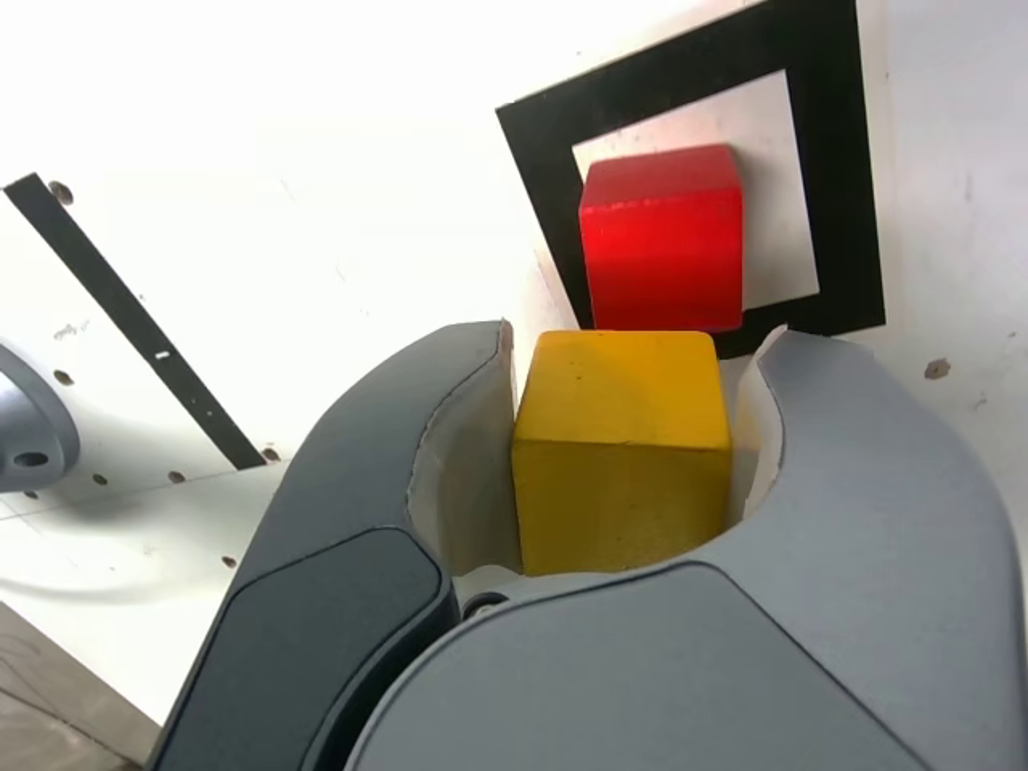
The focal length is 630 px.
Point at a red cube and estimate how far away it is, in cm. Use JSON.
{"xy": [662, 212], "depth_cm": 15.7}
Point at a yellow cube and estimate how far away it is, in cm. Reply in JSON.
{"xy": [622, 445], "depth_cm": 10.9}
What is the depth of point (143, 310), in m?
0.260
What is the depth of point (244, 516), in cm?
33.1
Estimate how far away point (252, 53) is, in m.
0.191
